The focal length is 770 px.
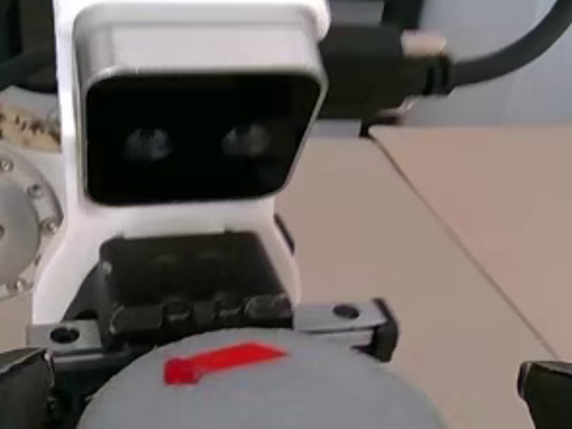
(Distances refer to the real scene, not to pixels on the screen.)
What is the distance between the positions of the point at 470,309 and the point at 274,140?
0.371 meters

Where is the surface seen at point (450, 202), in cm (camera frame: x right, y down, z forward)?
(12.8, -0.8, 61.6)

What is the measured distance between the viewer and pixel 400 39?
0.152m

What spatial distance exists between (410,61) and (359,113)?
0.014 m

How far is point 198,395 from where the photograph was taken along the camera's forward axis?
97mm

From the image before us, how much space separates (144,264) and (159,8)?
0.169 feet

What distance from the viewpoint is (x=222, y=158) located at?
145mm

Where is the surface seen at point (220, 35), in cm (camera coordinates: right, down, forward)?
(-1.1, -2.8, 12.6)

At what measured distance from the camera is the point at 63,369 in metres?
0.132

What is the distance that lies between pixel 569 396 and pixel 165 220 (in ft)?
0.304

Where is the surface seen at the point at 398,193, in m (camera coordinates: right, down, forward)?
(0.088, -0.015, 0.621)

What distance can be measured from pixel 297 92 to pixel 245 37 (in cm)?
1.3

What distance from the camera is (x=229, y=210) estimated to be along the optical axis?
0.530 feet

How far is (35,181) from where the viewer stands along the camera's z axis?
0.734 ft

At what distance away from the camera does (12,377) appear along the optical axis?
0.081 metres

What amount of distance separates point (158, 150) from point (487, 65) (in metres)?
0.071

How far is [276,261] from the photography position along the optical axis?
16.6cm

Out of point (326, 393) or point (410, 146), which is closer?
point (326, 393)

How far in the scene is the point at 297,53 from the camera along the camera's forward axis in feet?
0.422
